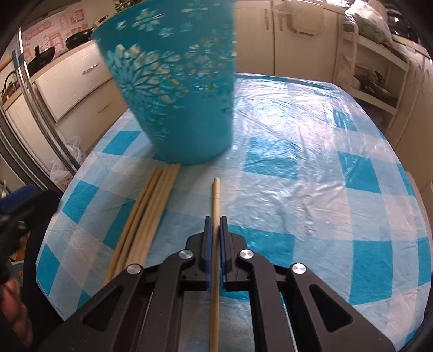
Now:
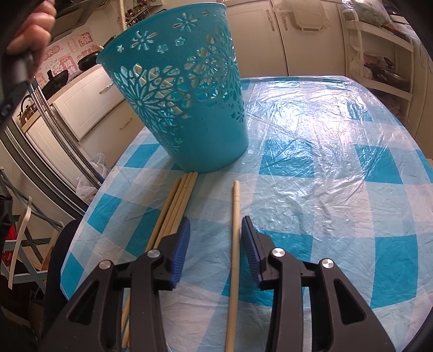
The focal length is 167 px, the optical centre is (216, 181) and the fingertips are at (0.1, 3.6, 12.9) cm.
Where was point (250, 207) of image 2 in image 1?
[233, 204]
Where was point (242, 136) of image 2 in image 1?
[228, 132]
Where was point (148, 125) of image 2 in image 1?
[135, 111]
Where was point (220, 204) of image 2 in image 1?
[203, 199]
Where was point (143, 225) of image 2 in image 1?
[121, 217]
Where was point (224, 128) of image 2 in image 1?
[212, 121]
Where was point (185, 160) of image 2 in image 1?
[168, 151]
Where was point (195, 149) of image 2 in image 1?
[181, 140]
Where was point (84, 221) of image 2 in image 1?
[58, 210]
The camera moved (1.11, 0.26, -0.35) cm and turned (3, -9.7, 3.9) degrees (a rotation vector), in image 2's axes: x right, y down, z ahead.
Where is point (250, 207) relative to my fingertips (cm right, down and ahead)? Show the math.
In image 1: (233, 204)
Lens distortion: too large to triangulate
Estimated depth ≈ 13.9 cm
Right of the camera = (x − centre x) × depth / focal length = (250 − 216) × 13.9 / 167 = 2.8 cm
Down from the camera = (y − centre y) × depth / focal length = (207 − 181) × 13.9 / 167 = 2.2 cm
From the fingertips = (right, down, depth) − fingertips = (2.8, 2.2, 13.9) − (0.1, 3.6, 12.9) = (2.7, -1.4, 1.0) cm
Between the fingers? maybe
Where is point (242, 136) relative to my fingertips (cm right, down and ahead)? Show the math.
In image 1: (228, 132)
Lens distortion: too large to triangulate
Estimated depth ≈ 17.3 cm
Right of the camera ≈ 2.8 cm
Down from the camera ≈ -4.8 cm
From the fingertips = (right, down, depth) − fingertips = (2.8, -4.8, 17.3) − (0.1, 3.6, 12.9) = (2.7, -8.4, 4.4) cm
Between the fingers? no
